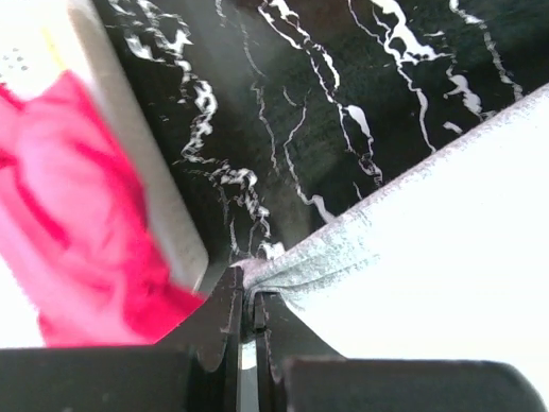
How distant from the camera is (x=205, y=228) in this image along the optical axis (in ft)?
1.204

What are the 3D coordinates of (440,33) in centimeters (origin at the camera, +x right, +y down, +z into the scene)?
(11.0, -11.5, 28.6)

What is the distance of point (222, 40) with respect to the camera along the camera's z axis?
13.00 inches

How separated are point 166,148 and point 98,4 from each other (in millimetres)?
135

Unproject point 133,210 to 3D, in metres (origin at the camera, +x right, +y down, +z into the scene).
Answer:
(-0.078, 0.003, 0.226)

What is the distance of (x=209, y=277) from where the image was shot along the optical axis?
0.376 metres

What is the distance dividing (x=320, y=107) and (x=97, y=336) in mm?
220

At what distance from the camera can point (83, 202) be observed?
23.5 cm

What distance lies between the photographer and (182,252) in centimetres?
30.1

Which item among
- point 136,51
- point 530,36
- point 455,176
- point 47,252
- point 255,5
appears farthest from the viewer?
point 136,51

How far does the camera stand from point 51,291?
0.794 feet

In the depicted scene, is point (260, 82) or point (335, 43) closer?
point (335, 43)

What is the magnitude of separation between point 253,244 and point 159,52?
18.0 cm

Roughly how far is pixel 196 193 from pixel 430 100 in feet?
0.653

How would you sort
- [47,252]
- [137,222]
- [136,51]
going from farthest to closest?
[136,51] > [47,252] > [137,222]

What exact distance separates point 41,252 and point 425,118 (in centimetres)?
26.9

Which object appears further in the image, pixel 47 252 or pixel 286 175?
pixel 286 175

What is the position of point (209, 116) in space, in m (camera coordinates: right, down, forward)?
(-0.054, -0.074, 0.345)

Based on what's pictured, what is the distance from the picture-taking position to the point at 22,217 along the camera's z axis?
258 millimetres

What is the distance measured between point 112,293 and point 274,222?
0.520ft

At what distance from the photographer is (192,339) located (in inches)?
3.24

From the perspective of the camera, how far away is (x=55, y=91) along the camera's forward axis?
247 millimetres

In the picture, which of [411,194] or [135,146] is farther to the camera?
[135,146]
